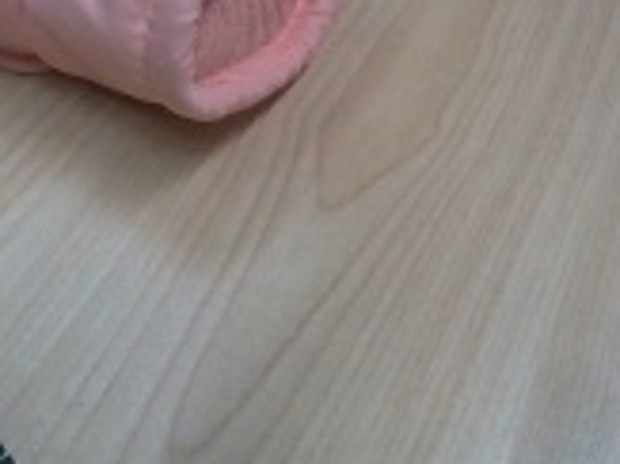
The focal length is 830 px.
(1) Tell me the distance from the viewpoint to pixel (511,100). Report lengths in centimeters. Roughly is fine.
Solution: 19 centimeters
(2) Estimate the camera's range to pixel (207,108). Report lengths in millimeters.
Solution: 160 millimeters
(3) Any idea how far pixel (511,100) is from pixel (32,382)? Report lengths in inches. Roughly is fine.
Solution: 5 inches
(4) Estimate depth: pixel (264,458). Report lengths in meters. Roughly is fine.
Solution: 0.13 meters
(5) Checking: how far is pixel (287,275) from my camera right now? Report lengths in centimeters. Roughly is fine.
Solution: 15 centimeters
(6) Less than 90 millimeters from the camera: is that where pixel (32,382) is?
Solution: no
